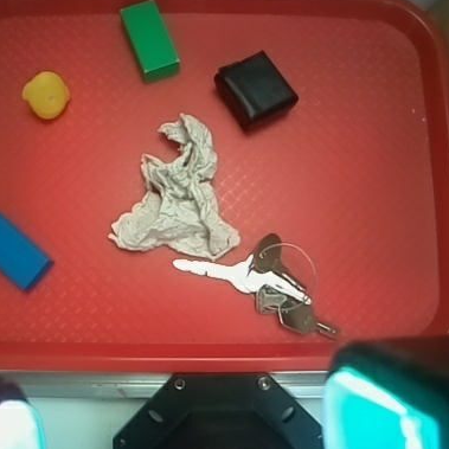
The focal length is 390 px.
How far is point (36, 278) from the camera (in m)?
0.279
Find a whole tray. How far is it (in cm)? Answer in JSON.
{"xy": [442, 151], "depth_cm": 29.2}
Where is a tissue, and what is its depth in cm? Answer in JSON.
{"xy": [175, 192], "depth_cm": 26.8}
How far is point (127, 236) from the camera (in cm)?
28.1
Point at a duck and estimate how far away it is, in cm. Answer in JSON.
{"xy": [46, 94], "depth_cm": 27.7}
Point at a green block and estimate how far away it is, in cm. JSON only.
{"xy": [149, 38], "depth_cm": 29.1}
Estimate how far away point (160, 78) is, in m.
0.301
